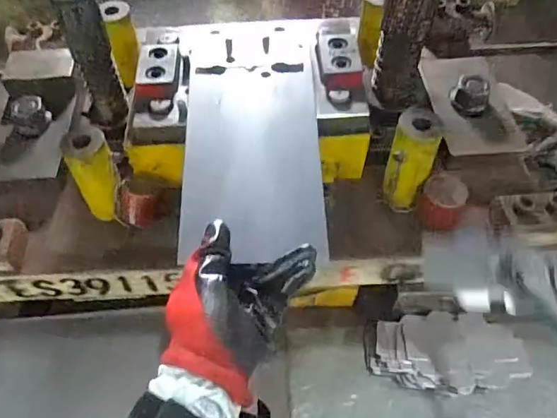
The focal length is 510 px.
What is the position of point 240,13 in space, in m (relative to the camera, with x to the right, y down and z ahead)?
(-0.098, -0.502, 1.304)

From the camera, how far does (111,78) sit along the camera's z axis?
50.1 cm

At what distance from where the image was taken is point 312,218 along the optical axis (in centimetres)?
42.5

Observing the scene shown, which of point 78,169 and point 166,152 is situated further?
point 166,152

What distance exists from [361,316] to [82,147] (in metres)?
0.349

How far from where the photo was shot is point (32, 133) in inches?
21.44

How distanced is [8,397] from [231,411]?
0.880 ft

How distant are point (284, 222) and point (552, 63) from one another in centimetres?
70.2

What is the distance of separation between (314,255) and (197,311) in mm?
102

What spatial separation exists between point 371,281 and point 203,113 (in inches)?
9.08

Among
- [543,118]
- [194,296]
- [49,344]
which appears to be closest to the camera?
[194,296]

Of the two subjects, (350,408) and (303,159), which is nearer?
(303,159)

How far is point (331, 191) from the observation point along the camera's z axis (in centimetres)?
52.6

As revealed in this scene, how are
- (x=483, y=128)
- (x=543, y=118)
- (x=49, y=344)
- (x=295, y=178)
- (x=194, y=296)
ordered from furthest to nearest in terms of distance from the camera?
(x=543, y=118)
(x=483, y=128)
(x=49, y=344)
(x=295, y=178)
(x=194, y=296)

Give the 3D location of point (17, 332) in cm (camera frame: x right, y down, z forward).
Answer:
(-24.7, 11.7, 47.0)

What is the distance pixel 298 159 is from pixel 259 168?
0.035 meters

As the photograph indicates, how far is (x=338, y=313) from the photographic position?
0.584 meters

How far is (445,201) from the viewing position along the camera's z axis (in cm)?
47.2

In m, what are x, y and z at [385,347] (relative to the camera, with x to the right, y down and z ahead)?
(0.110, 0.143, 0.530)

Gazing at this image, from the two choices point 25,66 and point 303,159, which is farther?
point 25,66

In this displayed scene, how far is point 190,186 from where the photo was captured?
436 mm

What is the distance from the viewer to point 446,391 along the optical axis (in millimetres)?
509

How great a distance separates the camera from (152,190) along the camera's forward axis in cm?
51.3
